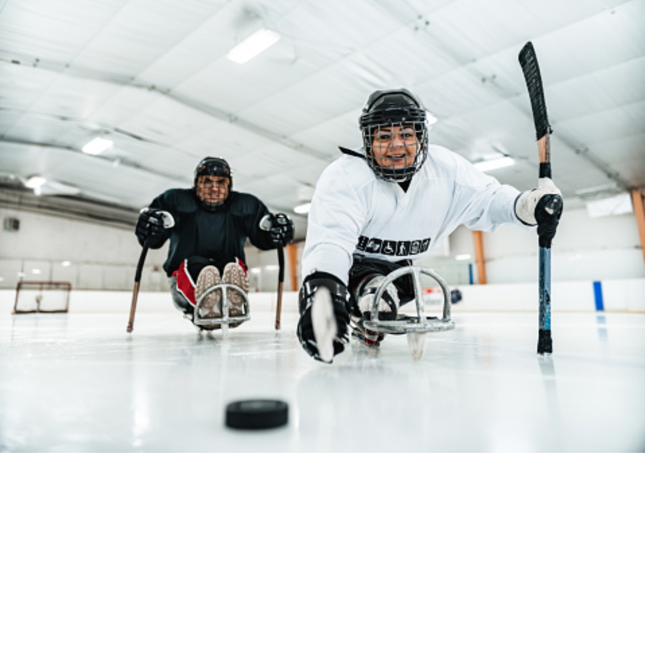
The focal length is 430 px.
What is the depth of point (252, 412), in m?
0.74
